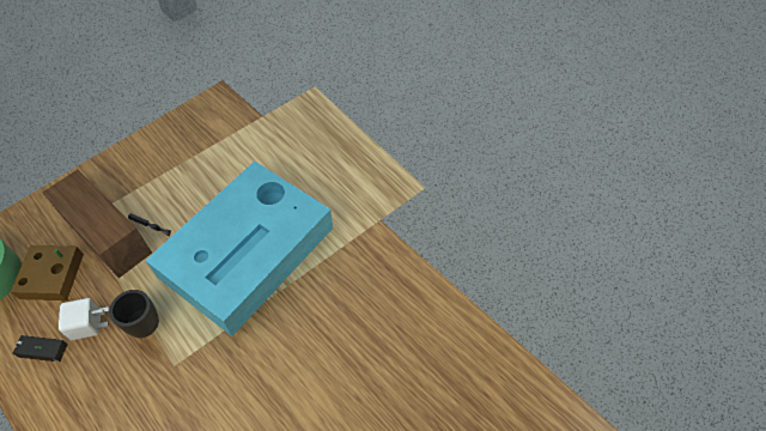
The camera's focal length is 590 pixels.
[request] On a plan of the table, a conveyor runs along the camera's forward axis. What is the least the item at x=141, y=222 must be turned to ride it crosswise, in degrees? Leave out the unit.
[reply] 25
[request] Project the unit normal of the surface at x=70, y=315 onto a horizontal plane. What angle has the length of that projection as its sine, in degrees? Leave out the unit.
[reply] 0
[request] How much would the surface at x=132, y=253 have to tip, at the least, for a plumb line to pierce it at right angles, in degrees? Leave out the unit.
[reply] 90
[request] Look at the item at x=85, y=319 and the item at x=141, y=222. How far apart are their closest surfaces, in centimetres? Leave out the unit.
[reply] 13
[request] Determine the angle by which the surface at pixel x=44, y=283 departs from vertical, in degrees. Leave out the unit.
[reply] 90
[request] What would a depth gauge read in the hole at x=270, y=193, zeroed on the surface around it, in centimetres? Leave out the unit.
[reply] 3
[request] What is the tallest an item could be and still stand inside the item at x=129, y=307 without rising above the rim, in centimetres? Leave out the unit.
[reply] 4
